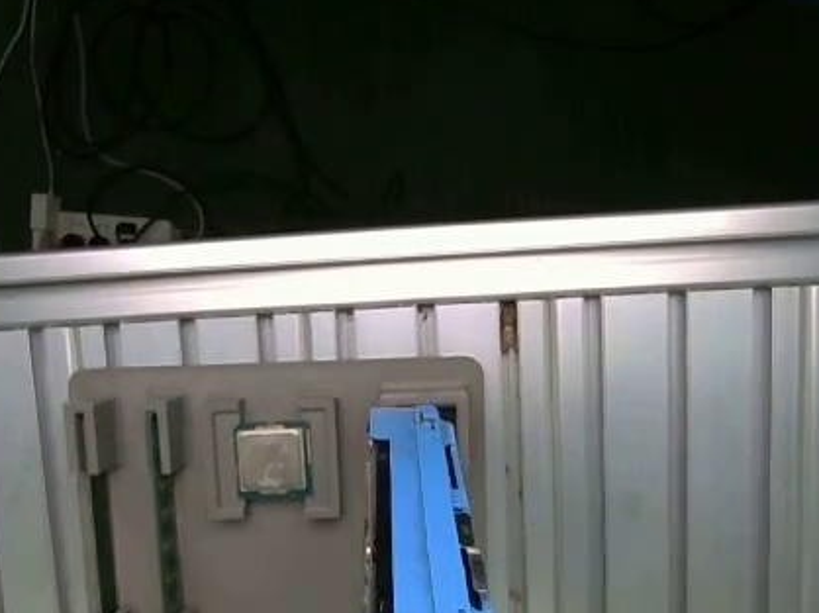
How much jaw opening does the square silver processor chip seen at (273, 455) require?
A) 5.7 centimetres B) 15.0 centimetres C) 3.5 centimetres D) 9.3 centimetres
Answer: C
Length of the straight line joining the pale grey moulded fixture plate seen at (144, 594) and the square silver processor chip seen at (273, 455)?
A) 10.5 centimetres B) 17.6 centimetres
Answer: A
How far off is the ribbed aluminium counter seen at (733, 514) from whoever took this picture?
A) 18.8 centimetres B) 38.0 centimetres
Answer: B
